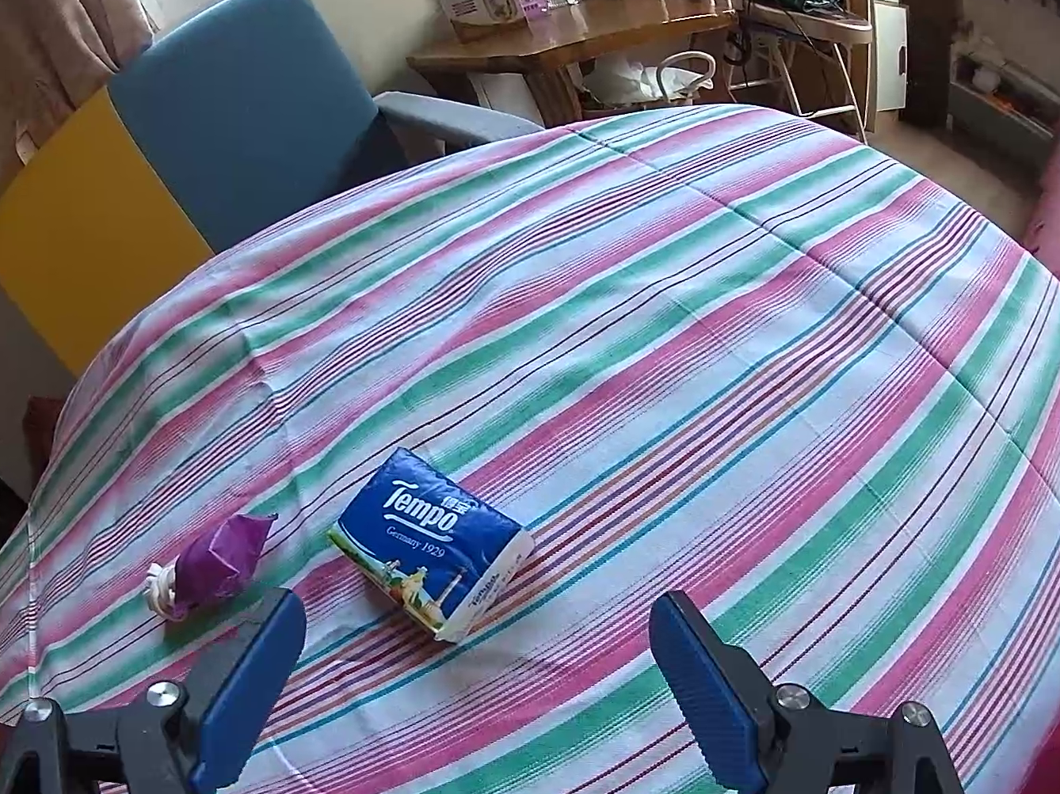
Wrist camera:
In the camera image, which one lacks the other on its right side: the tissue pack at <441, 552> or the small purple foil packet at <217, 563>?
the tissue pack
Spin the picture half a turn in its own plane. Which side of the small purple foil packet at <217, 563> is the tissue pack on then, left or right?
left
